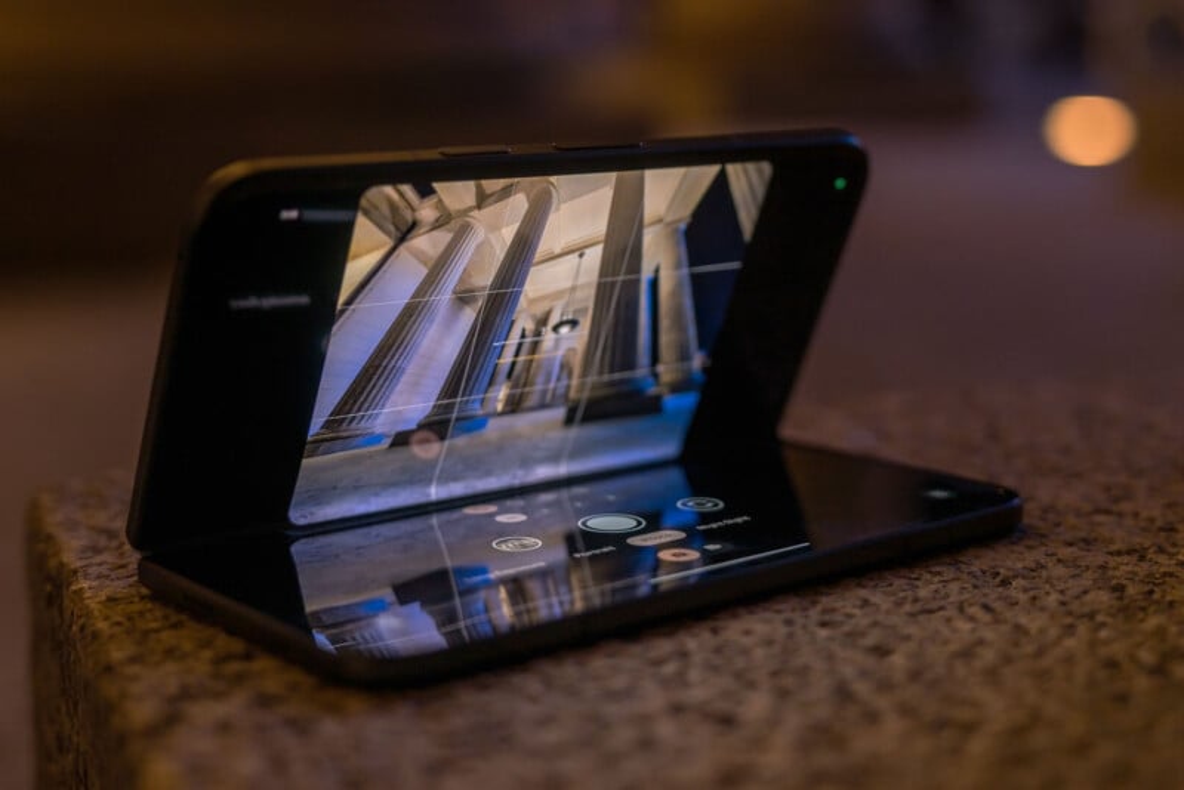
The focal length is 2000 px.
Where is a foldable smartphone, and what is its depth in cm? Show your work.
Pixel: (512, 398)
Edges: (150, 443), (1008, 494)
Apparent size = √((1008 - 150)² + (494 - 443)²) = 860 px
True size ≈ 16.2 cm
Depth = focal length · true size / apparent size = 2000 · 16.2 / 860 = 37.7 cm
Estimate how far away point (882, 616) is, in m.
0.343
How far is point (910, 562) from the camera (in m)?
0.369
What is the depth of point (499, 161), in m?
0.366
